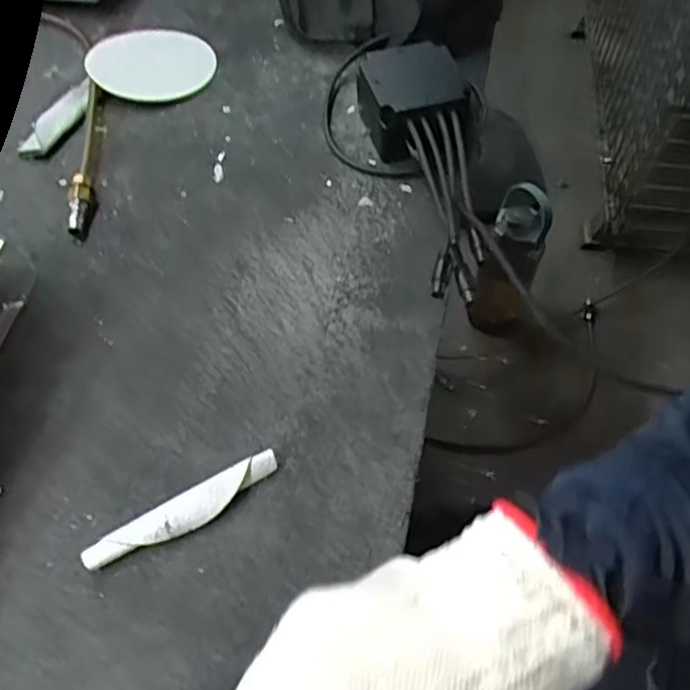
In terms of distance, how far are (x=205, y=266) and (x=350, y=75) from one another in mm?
256

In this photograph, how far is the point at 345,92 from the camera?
584mm

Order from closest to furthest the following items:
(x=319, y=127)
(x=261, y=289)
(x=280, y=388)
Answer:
(x=280, y=388) < (x=261, y=289) < (x=319, y=127)

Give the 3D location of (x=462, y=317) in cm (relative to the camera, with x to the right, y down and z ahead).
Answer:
(26.9, -6.2, 145.5)

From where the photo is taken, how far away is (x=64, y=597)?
33.8cm

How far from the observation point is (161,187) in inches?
20.33

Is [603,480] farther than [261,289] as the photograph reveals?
No

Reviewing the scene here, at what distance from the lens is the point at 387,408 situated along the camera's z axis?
0.400 metres

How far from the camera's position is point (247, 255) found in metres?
0.474

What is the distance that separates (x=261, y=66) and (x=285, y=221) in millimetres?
208

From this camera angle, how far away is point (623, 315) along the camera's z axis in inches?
59.81

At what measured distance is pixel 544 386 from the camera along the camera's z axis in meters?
1.416

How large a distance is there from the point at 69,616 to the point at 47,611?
0.013 meters

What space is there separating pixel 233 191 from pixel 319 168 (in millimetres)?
75

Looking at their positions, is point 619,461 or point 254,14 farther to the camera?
point 254,14

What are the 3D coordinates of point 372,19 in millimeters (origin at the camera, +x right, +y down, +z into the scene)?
(26, -315, 625)

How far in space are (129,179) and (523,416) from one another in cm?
101.5

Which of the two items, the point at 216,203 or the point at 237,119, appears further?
the point at 237,119

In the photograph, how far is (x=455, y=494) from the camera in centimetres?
118.9

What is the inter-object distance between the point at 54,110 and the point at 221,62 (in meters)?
0.162

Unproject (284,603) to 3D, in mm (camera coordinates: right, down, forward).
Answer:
(-33, 140, 334)

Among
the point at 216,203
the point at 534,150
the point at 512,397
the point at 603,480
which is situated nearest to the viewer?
the point at 603,480

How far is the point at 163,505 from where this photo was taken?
13.95 inches
